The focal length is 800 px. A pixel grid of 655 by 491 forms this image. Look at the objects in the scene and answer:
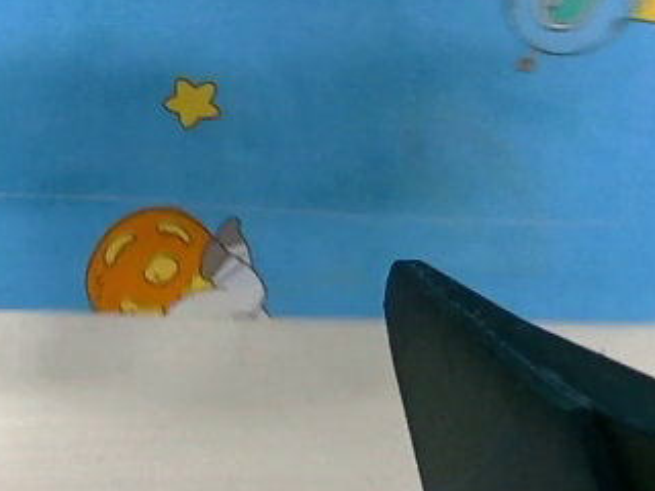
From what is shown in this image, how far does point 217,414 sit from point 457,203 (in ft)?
0.274

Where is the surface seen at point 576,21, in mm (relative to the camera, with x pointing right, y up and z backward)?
(57, 52, -194)

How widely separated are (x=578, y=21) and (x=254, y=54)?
0.249 feet

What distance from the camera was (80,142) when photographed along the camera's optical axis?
0.595 ft

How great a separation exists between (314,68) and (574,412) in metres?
0.120

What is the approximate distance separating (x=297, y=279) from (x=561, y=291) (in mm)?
70

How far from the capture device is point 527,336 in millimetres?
108

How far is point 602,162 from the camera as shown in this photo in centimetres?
21.0

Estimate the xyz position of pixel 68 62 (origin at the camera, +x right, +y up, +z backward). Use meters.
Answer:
(-0.059, 0.042, -0.173)

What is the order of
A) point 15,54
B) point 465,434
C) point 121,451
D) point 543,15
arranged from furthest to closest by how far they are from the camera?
point 121,451
point 543,15
point 15,54
point 465,434

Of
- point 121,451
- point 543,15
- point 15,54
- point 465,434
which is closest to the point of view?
point 465,434

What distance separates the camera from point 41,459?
0.697ft

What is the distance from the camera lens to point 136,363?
20.7cm

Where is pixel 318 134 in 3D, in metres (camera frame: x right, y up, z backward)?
(-0.003, 0.027, -0.192)

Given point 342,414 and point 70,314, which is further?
point 342,414

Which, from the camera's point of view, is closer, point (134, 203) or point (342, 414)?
point (134, 203)

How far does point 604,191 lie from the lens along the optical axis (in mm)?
213

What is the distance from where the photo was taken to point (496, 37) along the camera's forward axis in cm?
19.2

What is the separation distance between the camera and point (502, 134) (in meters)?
0.201

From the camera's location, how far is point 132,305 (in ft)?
0.656

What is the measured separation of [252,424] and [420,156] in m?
0.085
